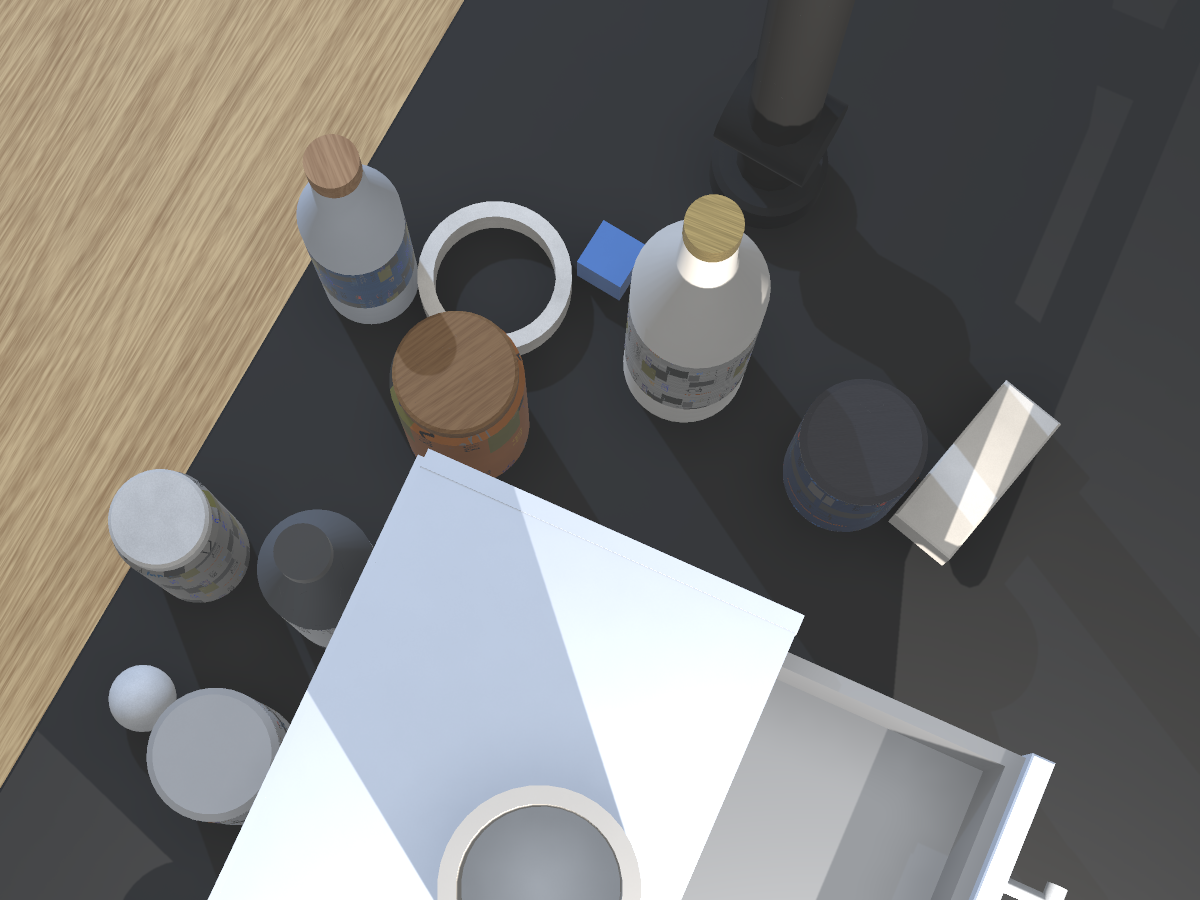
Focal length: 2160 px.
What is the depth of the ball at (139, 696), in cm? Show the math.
Actual size ≈ 3.9 cm
Edge pixels: (119, 722), (161, 670)
Apparent size = √((161 − 119)² + (722 − 670)²) = 67 px
Distance = focal length × actual size / apparent size = 2160 × 3.9 / 67 = 125.7 cm
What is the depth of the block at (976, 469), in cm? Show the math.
Actual size ≈ 11.3 cm
Edge pixels: (916, 543), (1032, 402)
Apparent size = √((1032 − 916)² + (543 − 402)²) = 183 px
Distance = focal length × actual size / apparent size = 2160 × 11.3 / 183 = 133.4 cm
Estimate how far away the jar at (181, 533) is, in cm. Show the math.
Actual size ≈ 5.8 cm
Edge pixels: (141, 573), (216, 499)
Apparent size = √((216 − 141)² + (573 − 499)²) = 105 px
Distance = focal length × actual size / apparent size = 2160 × 5.8 / 105 = 119.3 cm
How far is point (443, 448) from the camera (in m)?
1.223
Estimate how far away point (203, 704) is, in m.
1.203
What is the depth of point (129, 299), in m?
2.178
